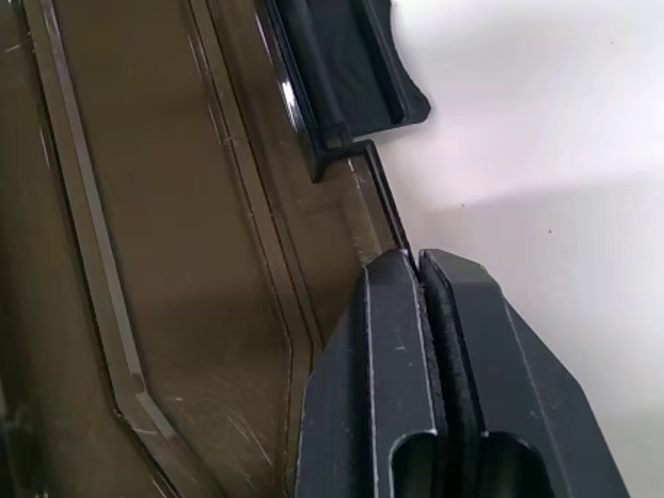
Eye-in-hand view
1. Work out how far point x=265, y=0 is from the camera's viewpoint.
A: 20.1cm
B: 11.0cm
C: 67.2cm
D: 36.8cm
B: 11.0cm
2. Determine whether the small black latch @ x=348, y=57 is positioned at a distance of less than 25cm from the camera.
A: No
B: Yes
B: Yes
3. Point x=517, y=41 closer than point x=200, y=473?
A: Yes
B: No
B: No
